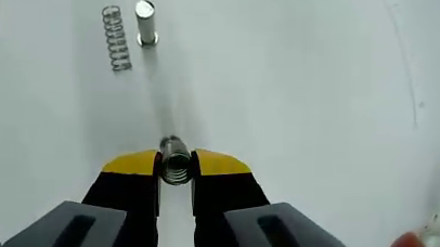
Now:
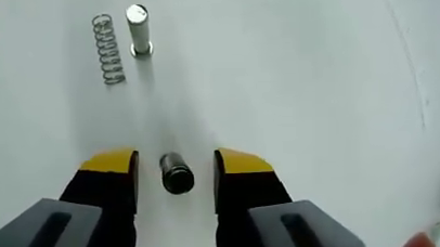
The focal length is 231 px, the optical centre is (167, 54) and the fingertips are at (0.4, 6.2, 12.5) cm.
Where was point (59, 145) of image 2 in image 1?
[67, 130]
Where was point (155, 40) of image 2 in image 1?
[160, 31]
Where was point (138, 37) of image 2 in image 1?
[144, 29]
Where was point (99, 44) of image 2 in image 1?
[108, 34]
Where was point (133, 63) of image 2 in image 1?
[140, 52]
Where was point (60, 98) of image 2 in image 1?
[69, 83]
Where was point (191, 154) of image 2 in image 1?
[190, 141]
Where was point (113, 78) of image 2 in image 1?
[120, 65]
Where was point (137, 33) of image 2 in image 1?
[144, 26]
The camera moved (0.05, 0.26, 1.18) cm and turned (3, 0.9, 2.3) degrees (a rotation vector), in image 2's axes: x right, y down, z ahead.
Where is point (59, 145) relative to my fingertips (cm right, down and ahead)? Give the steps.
Match in image 1: (67, 130)
Lens distortion: too large to triangulate
Estimated depth ≈ 14.5 cm
Right of the camera ≈ -7.9 cm
Down from the camera ≈ 6.7 cm
Offset = (right, down, depth) − fingertips = (-7.9, 6.7, 14.5) − (0.4, 6.2, 12.5) = (-8.3, 0.5, 2.0) cm
Between the fingers? no
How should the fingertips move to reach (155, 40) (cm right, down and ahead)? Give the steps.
Match in image 1: (160, 31)
Lens distortion: small
With the camera's turn undone = (160, 31) rotated by (-3, -0.9, -2.3) degrees = (156, 44)
Parallax in y = 44 − 40 = 4 px, too small to triangulate
Estimated depth ≈ 17.7 cm
Right of the camera = (x − centre x) × depth ÷ focal length = (155 − 167) × 17.7 ÷ 231 = -0.9 cm
Down from the camera = (y − centre y) × depth ÷ focal length = (40 − 54) × 17.7 ÷ 231 = -1.1 cm
Offset = (right, down, depth) − fingertips = (-0.9, -1.1, 17.7) − (0.4, 6.2, 12.5) = (-1.3, -7.3, 5.2) cm
Between the fingers? no
